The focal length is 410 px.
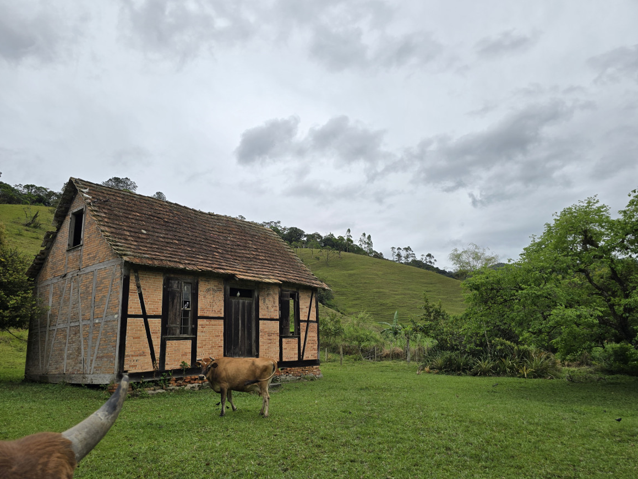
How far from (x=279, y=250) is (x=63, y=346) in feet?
30.7

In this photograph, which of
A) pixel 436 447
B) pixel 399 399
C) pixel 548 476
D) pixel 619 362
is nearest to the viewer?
pixel 548 476

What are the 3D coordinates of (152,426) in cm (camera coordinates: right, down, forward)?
(-327, 369, 814)

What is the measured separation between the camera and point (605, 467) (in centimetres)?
620

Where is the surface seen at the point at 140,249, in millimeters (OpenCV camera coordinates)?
(-5637, 327, 13104)

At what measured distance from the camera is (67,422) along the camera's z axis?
8573 mm

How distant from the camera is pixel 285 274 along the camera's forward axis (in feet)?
57.4

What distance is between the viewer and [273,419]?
8.73 metres

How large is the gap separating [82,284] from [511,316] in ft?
47.1

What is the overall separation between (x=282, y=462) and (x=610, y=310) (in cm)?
1254

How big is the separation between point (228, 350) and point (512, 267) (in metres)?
10.3

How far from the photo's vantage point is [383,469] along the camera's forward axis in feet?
19.6

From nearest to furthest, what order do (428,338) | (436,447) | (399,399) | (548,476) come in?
(548,476) → (436,447) → (399,399) → (428,338)

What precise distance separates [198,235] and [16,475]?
15.1 meters

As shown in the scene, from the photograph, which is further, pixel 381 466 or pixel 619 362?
pixel 619 362

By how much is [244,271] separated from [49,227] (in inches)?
1800

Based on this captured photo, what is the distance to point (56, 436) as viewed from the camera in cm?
208

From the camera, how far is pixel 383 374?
18.5 meters

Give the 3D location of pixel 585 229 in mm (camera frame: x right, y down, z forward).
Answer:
(9001, -320, 14024)

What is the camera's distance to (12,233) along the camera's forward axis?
40450 mm

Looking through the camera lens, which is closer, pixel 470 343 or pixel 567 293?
pixel 567 293

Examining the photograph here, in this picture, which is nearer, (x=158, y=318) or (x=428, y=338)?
(x=158, y=318)

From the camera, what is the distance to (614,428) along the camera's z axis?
27.1 feet
